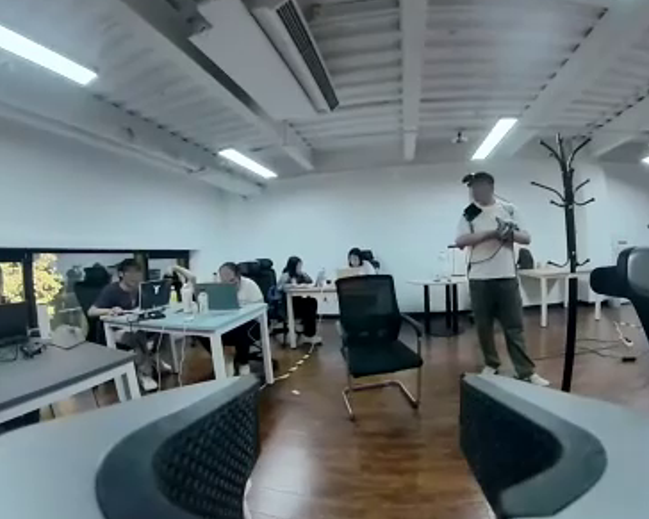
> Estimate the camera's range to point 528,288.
~3.71 m
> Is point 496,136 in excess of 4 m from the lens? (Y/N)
N
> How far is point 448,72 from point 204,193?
~4.06 m
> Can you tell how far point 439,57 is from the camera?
~1.97 m
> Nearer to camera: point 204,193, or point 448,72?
point 448,72
